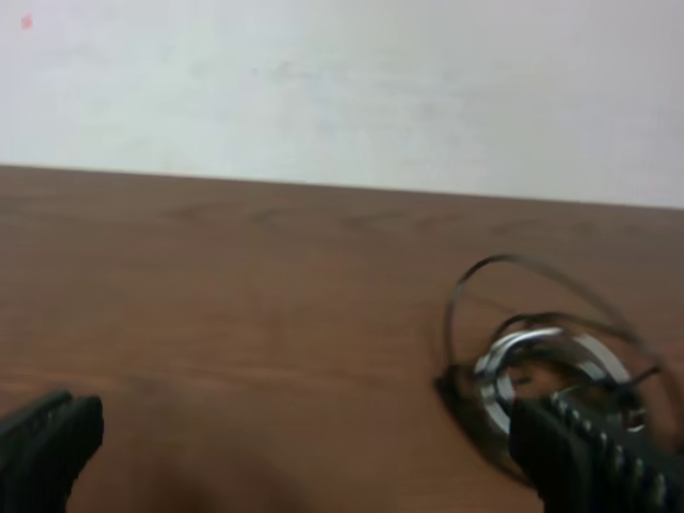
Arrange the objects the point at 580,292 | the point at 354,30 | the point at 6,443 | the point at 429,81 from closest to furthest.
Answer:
the point at 6,443 < the point at 580,292 < the point at 354,30 < the point at 429,81

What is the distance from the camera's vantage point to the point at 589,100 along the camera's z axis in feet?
2.150

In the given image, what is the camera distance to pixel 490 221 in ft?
2.034

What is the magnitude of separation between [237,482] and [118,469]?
70 millimetres

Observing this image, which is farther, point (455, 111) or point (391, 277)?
point (455, 111)

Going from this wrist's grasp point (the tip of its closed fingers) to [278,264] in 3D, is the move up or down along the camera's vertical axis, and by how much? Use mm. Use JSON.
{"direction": "up", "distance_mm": 26}

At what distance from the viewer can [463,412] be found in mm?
345

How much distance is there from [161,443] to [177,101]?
40.3 cm

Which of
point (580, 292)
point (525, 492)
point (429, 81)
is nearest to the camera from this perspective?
point (525, 492)

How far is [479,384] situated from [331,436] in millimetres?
128

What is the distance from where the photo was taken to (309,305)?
416 mm

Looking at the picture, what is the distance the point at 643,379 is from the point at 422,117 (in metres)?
0.385

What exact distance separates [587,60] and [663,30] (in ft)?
0.332

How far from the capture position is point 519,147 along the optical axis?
0.672 metres

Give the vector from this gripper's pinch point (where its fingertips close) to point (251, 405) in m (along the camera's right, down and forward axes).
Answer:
(-0.055, 0.069, 0.222)

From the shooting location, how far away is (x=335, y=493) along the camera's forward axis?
0.904 feet

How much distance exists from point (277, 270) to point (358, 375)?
0.144m

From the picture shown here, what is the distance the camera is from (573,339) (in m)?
0.382

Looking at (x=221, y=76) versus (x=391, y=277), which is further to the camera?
(x=221, y=76)

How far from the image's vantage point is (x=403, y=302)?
0.443 meters

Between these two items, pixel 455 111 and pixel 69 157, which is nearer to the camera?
pixel 69 157

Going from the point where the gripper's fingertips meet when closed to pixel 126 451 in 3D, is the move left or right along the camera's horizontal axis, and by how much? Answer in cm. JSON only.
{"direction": "left", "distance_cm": 12.4}

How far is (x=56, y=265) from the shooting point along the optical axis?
40.3cm

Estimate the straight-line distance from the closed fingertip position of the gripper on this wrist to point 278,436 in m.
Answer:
0.225

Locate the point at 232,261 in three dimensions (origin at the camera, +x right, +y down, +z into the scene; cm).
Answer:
(-10.9, 0.5, 45.4)

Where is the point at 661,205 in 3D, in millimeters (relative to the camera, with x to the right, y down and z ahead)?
(514, -82, 778)

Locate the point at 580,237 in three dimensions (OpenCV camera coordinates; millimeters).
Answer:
(308, -25, 621)
